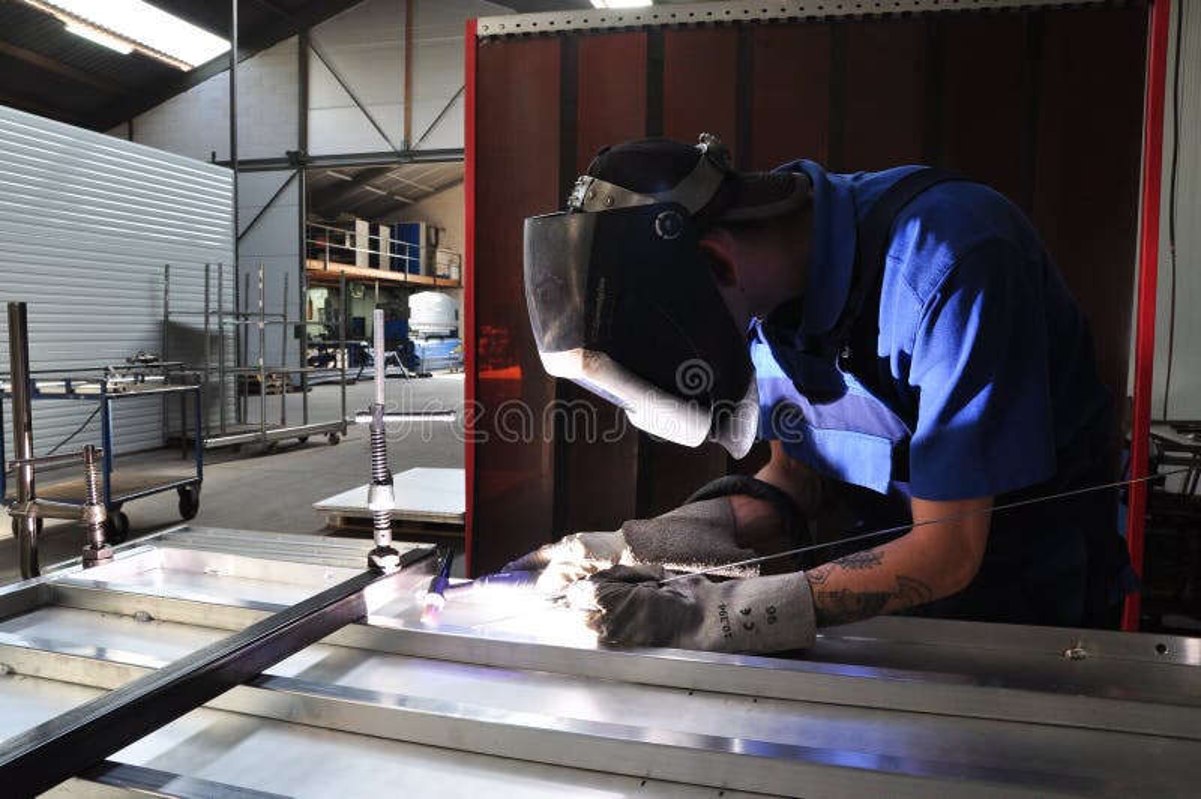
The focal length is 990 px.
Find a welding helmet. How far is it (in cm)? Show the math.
Position in the image: (652, 287)
Opposite edges: (643, 140), (661, 437)
Apparent size = √((661 − 643)² + (437 − 140)²) = 298 px
True size ≈ 32.9 cm
Depth = focal length × true size ÷ apparent size = 990 × 32.9 ÷ 298 = 109.3 cm
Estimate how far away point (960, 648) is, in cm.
114.7
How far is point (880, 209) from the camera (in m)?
1.140
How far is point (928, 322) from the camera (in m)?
1.041
